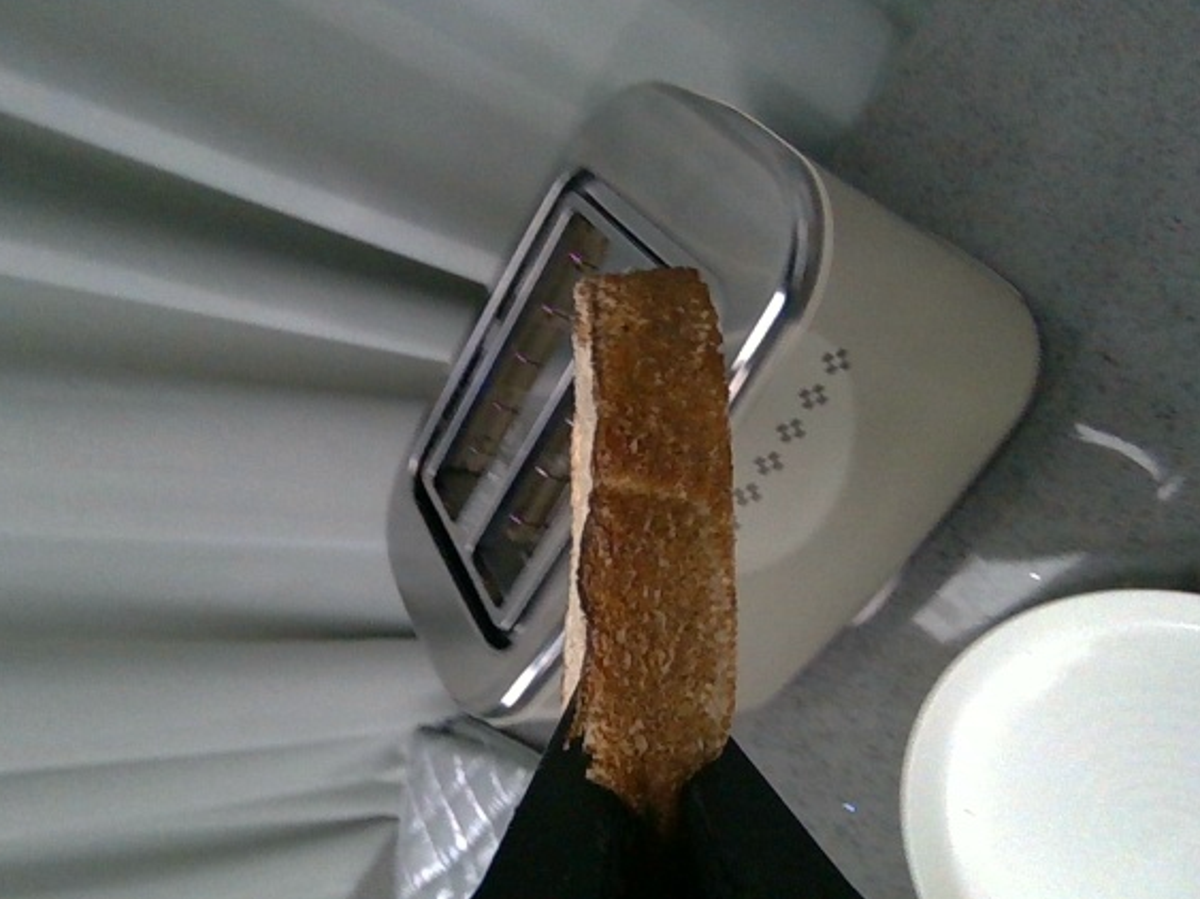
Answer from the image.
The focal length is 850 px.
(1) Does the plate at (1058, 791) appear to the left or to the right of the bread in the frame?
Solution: right
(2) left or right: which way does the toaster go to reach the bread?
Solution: left
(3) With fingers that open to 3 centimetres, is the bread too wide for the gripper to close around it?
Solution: no
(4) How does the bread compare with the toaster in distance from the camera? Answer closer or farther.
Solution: closer
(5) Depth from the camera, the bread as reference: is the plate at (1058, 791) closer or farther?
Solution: farther
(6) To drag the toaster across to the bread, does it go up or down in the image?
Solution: down
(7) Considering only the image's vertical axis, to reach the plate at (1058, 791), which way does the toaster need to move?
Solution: down
